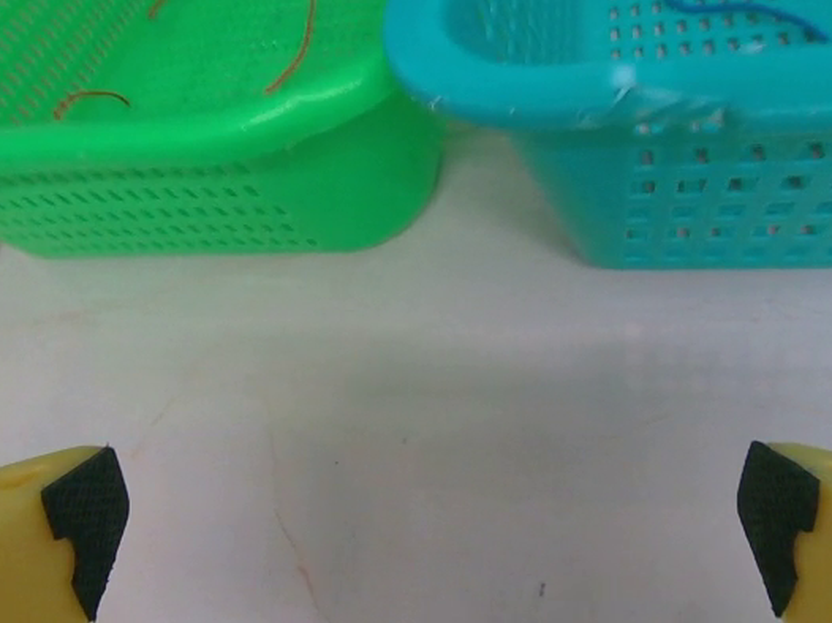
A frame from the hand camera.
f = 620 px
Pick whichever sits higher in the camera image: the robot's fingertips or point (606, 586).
The robot's fingertips are higher in the camera image.
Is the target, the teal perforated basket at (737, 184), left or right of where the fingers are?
right
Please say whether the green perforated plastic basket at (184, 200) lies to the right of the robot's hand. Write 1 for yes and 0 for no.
0
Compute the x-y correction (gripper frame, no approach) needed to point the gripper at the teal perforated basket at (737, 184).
The alignment correction needed for the teal perforated basket at (737, 184) in the tool frame is 6.9 cm right and 2.4 cm up.
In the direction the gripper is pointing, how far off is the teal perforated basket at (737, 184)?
Estimated 6.2 cm.
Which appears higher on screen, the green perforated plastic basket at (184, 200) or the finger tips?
In the camera image, the green perforated plastic basket at (184, 200) appears higher than the finger tips.
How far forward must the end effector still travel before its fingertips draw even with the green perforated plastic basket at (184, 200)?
The green perforated plastic basket at (184, 200) is 10.8 cm ahead.
